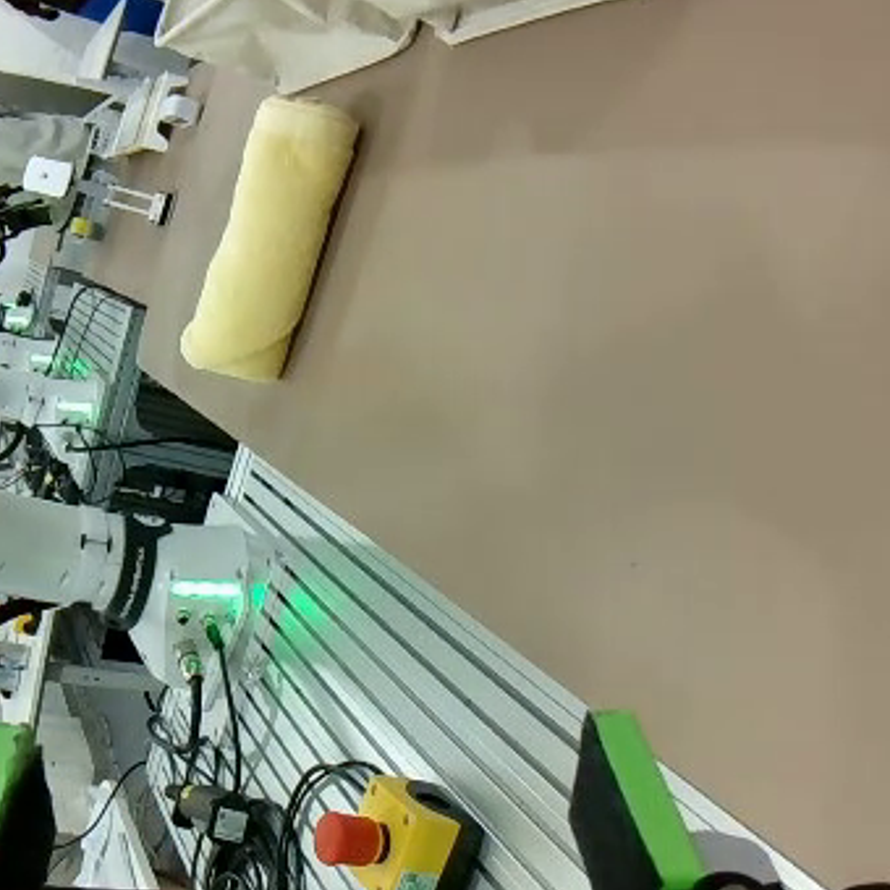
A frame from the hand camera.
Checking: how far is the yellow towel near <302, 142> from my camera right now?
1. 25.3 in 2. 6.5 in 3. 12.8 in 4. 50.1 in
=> 1. 25.3 in
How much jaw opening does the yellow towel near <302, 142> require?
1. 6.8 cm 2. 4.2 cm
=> 1. 6.8 cm
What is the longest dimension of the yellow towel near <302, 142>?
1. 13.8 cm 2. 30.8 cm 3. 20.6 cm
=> 3. 20.6 cm
